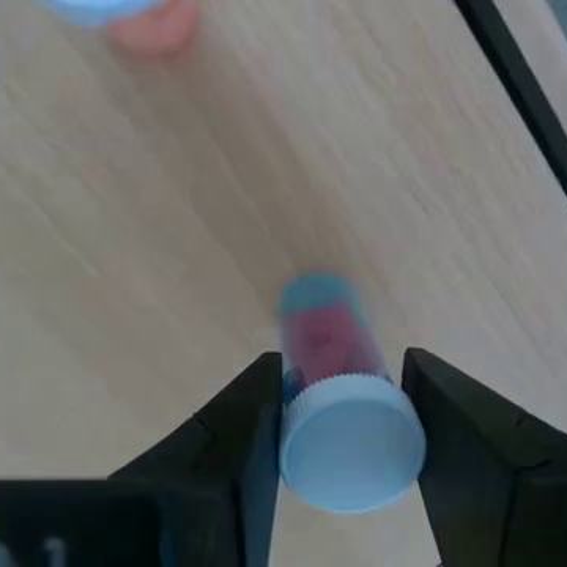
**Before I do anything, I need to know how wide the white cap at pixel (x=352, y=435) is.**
2.4 cm.

